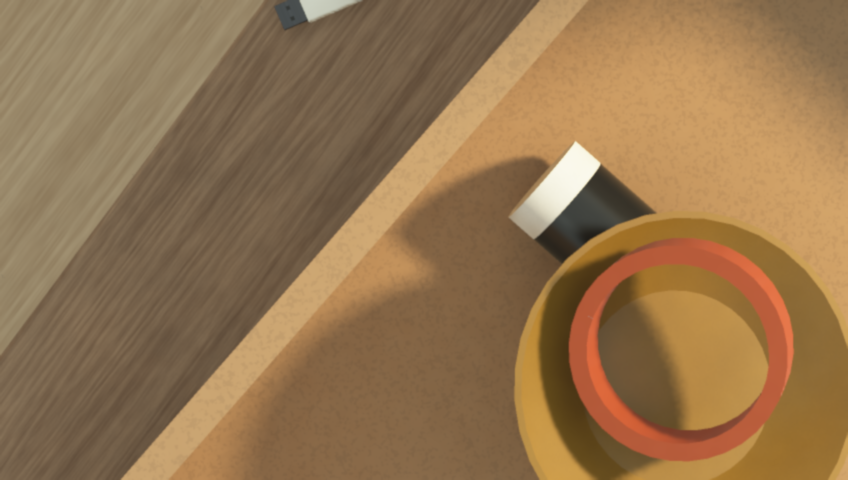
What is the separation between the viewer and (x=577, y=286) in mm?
831

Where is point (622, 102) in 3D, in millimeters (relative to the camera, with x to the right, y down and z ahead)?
(92, -64, 897)

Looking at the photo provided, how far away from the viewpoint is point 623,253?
0.835 metres

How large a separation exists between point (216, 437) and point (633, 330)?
204 mm

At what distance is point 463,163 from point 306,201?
7.5 centimetres

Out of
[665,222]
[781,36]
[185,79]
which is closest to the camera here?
[665,222]

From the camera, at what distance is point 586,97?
897mm

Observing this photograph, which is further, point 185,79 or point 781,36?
point 185,79

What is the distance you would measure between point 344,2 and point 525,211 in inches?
5.13

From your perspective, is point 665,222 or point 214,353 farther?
point 214,353

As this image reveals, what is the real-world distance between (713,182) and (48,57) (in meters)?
1.038

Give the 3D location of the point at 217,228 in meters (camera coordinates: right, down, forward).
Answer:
(-0.096, -0.005, 0.903)

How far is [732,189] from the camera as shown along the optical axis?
0.899 meters

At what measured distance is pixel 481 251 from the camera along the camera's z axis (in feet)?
2.953

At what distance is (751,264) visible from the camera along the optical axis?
0.810 m

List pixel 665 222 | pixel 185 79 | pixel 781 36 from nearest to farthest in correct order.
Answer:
pixel 665 222, pixel 781 36, pixel 185 79

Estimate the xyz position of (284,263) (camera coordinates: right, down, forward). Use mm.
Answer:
(-65, 11, 903)

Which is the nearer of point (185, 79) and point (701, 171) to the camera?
point (701, 171)

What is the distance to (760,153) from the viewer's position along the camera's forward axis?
2.946ft

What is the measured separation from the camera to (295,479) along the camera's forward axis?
0.904 metres

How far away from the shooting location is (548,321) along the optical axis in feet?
2.711

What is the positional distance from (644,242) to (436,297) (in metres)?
0.113

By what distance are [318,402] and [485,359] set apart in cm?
8.0
